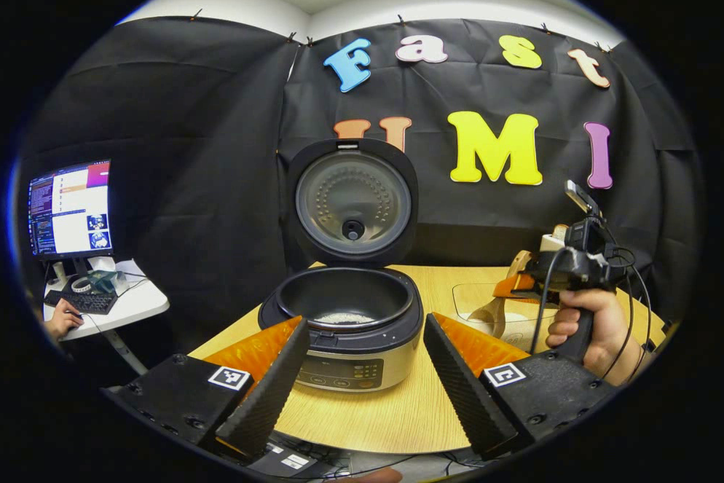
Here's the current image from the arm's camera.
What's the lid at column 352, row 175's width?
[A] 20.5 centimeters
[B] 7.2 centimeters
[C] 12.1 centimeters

[A]

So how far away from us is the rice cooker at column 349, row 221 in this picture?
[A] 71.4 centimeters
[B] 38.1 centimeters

[B]

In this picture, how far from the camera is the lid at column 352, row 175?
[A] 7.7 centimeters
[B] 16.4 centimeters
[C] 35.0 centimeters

[C]

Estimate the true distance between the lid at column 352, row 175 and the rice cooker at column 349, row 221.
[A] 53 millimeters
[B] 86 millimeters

[B]

